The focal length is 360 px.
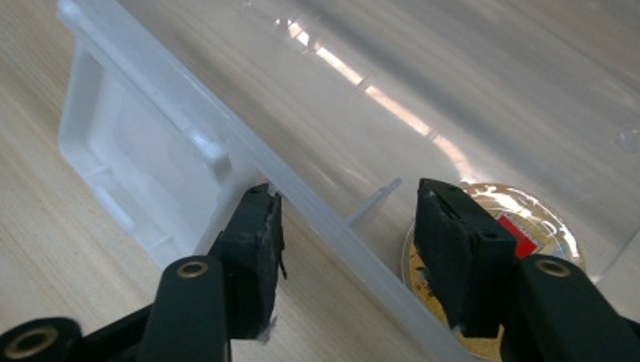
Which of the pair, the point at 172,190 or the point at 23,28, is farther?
the point at 23,28

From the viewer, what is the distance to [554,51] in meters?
0.199

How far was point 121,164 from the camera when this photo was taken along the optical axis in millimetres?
175

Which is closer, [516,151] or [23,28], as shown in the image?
[516,151]

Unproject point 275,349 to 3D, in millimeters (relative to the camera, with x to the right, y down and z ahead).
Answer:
(-20, 76, 158)

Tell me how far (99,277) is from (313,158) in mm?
119

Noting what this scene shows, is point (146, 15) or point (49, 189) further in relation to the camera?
point (146, 15)

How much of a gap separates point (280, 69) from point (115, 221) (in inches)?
4.60

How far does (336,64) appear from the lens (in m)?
0.199

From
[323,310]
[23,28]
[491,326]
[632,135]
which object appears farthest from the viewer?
[23,28]

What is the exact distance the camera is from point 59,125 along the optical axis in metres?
0.192

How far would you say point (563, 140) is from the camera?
18.3 centimetres

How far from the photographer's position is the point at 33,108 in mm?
196

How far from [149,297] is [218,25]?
0.153m

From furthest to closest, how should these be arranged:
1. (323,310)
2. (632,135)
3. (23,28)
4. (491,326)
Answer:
(23,28), (632,135), (323,310), (491,326)

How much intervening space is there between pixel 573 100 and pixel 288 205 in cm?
16.1

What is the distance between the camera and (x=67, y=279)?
6.65 inches

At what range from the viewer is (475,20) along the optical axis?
205mm

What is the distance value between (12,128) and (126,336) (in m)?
0.196

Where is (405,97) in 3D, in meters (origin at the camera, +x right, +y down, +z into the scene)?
(0.046, -0.045, 0.192)

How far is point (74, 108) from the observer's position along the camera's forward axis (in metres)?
0.176

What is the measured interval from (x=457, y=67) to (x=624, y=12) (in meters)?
0.104

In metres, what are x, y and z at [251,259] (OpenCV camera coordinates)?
(-0.014, 0.016, 0.071)
